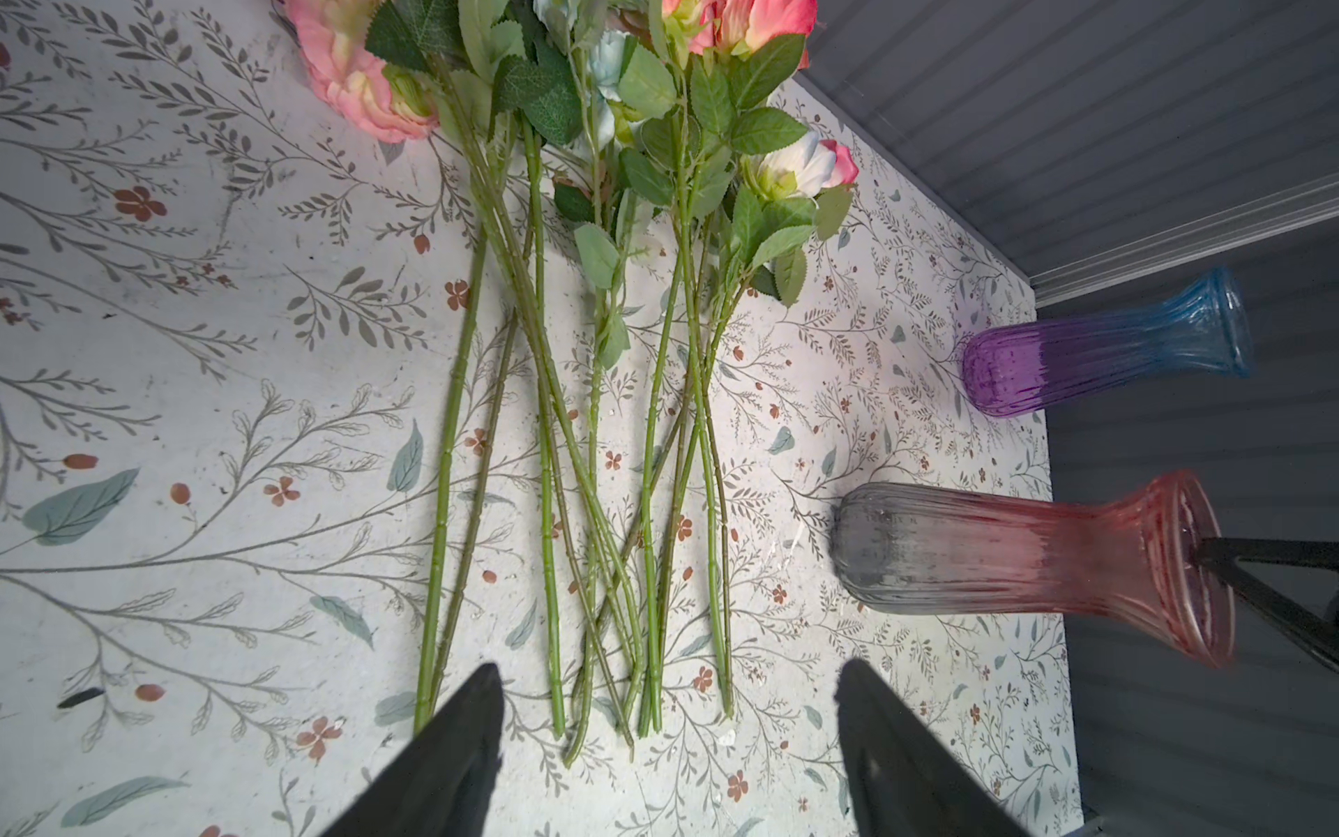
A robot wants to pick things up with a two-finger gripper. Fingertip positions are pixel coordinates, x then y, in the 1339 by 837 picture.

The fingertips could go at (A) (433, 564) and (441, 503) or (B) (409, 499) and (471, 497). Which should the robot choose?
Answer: B

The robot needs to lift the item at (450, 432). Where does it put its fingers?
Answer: [[411, 507], [468, 509]]

